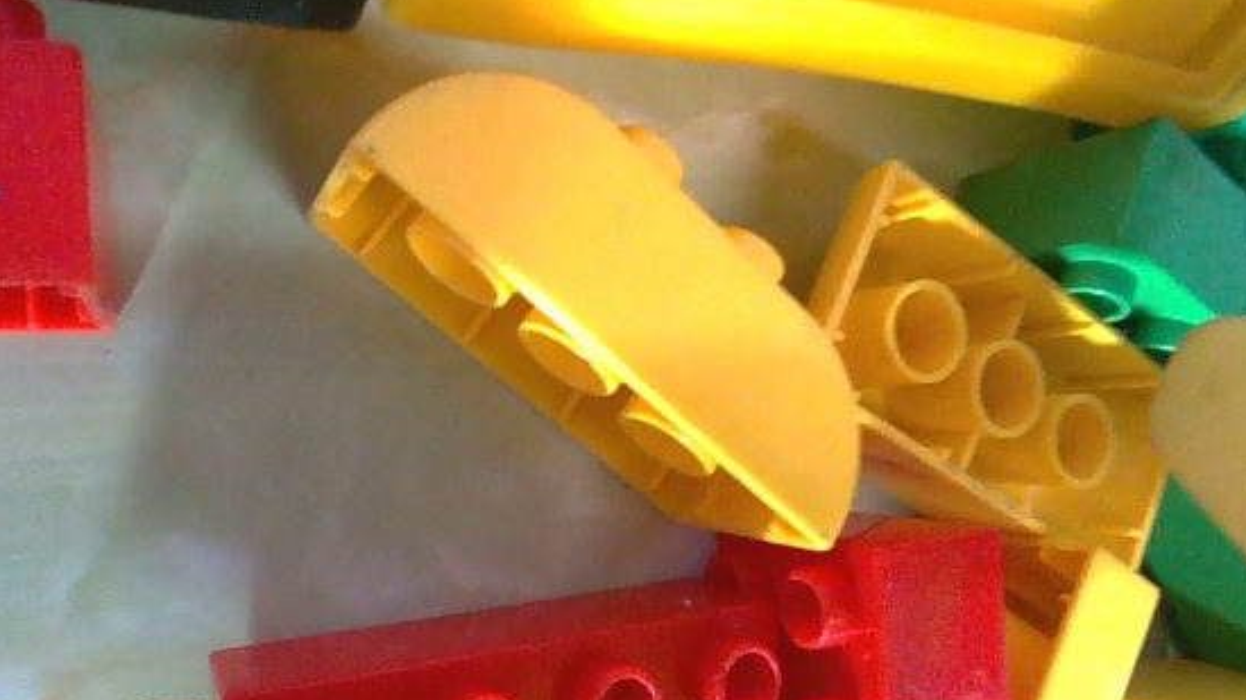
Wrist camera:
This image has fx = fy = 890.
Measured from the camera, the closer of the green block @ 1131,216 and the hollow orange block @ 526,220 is the hollow orange block.
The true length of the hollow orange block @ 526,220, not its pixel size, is 6 cm.
